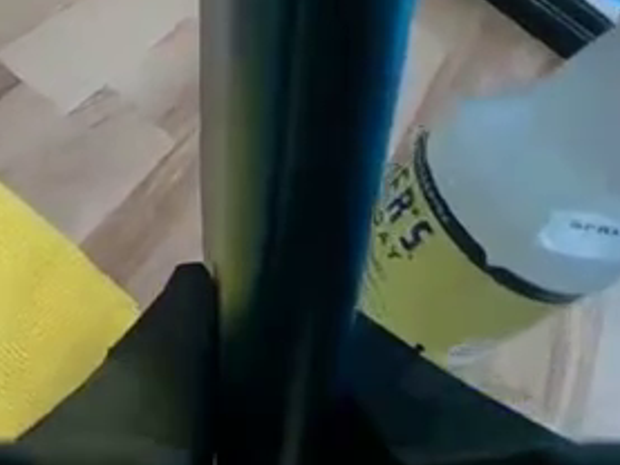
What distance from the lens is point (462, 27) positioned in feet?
1.802

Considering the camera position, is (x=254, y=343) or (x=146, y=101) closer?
(x=254, y=343)

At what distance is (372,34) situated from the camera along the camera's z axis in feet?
0.164

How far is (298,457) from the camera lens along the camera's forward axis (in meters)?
0.071

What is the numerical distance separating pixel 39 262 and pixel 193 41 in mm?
182

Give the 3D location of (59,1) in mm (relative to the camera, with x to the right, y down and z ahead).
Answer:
(-126, -117, 344)

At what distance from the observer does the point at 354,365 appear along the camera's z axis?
75 millimetres

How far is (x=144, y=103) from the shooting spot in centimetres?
33.8

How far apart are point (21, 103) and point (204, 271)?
0.234 metres

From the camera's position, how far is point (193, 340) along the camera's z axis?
79mm

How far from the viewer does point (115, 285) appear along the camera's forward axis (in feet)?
0.862

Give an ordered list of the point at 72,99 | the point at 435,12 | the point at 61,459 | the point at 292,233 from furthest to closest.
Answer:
the point at 435,12 → the point at 72,99 → the point at 292,233 → the point at 61,459

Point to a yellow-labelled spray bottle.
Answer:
(500, 226)

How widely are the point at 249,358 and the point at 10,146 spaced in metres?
0.250

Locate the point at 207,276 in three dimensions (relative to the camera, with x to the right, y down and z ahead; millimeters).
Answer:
(-14, 6, 100)

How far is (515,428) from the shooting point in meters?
0.067

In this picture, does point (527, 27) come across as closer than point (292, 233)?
No

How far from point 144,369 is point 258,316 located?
1.5 centimetres
